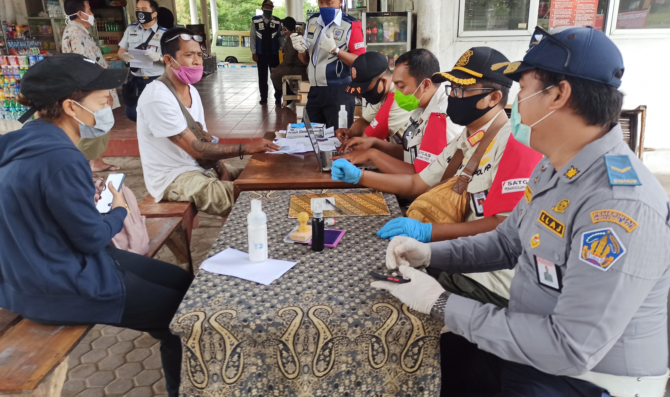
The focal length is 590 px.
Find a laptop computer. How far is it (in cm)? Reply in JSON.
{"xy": [326, 153], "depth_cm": 229.5}
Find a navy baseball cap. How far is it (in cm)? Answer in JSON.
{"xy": [571, 56], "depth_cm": 122.7}
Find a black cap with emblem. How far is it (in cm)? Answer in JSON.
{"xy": [65, 80], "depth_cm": 155.6}
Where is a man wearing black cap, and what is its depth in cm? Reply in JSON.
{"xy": [376, 100], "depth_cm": 278.6}
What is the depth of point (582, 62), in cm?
121.9
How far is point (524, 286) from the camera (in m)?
1.34
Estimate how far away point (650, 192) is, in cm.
117.2
